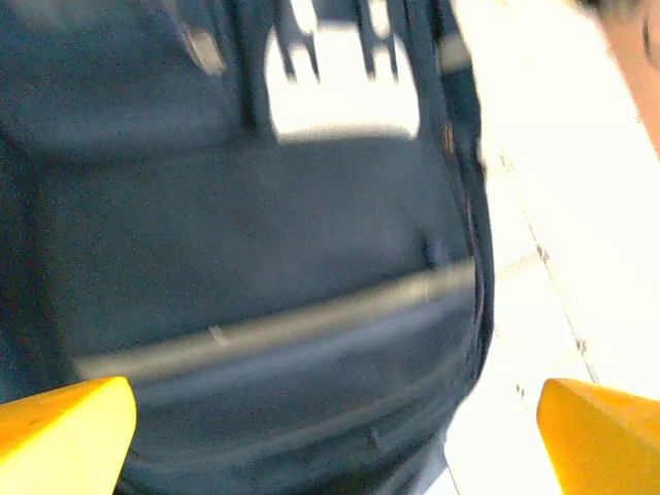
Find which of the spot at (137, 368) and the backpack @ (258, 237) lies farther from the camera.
The backpack @ (258, 237).
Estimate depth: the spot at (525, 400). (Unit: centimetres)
Approximately 35.8 cm.
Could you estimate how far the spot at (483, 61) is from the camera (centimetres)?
Approximately 43.4 cm.
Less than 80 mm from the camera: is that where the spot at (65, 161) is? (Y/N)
N.
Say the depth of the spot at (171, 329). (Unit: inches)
Approximately 7.5 in.
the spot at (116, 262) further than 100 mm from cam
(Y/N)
Y.
